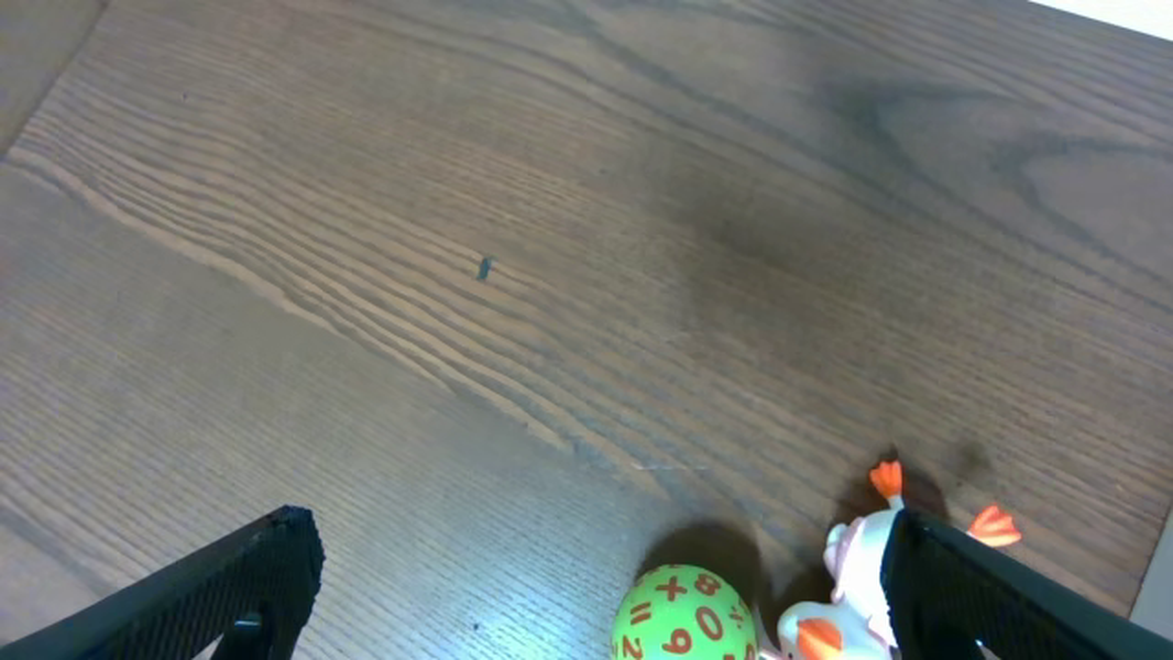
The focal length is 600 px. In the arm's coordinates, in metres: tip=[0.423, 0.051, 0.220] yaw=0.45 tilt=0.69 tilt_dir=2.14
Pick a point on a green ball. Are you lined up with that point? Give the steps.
Green ball: pixel (682, 620)
Spot straight below the gripper: (630, 492)
Gap right in the image ≈ 0.024 m
Gap up in the image ≈ -0.052 m
Image right, in the arm's axes = (cos(yaw), sin(yaw)) = (cos(0.45), sin(0.45)) = (0.900, 0.435)
Image up, in the arm's axes = (-sin(yaw), cos(yaw)) = (-0.435, 0.900)
Move = gap right * image right + gap up * image up = 0.024 * (0.900, 0.435) + (-0.052) * (-0.435, 0.900) = (0.044, -0.036) m
Goal = tip + move = (0.423, 0.051) + (0.044, -0.036) = (0.467, 0.015) m
Length of the move = sqrt(0.044^2 + (-0.036)^2) = 0.057 m
Lined up (within 0.02 m)? 0.057 >= 0.02, so no
